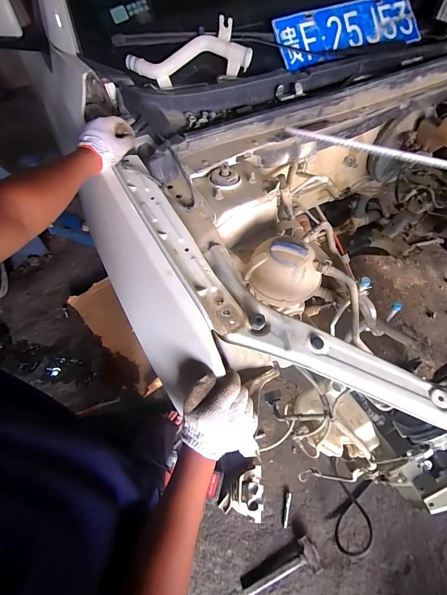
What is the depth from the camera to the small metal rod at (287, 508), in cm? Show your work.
Opposite edges: (289, 492), (284, 529)
True span across the view ≈ 15.3 cm
Span in pixels = √((289 − 284)² + (529 − 492)²) = 37 px
Focal length ≈ 300 px
Depth = focal length × true span / span in pixels = 300 × 15.3 / 37 = 124.1 cm
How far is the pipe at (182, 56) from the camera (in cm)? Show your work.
Opposite edges: (126, 67), (232, 21)
True span across the view ≈ 27.5 cm
Span in pixels = √((232 − 126)² + (67 − 21)²) = 116 px
Depth = focal length × true span / span in pixels = 300 × 27.5 / 116 = 71.1 cm
